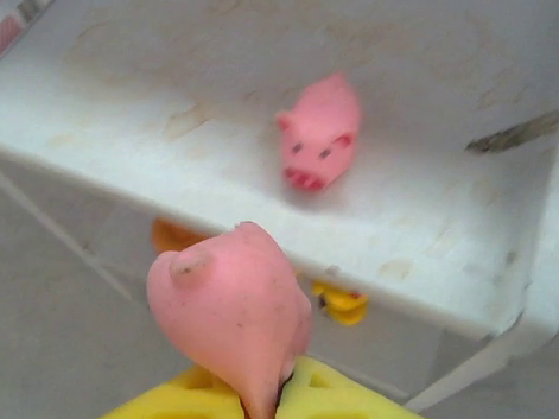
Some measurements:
Suppose the frame were flipped horizontally; would the carried pig near 232,309 then be rightward of the resting pig near 322,145?
yes
If depth keying removed only the more distant of the resting pig near 322,145 and the carried pig near 232,309, would the carried pig near 232,309 disappear from the picture?
no
Measured horizontally, which is nearer the right border of the photo: the resting pig near 322,145 or the carried pig near 232,309?
the resting pig
With y measured downward from the top of the image, whose center has the lower y number, the carried pig near 232,309 or the resting pig near 322,145?
the resting pig
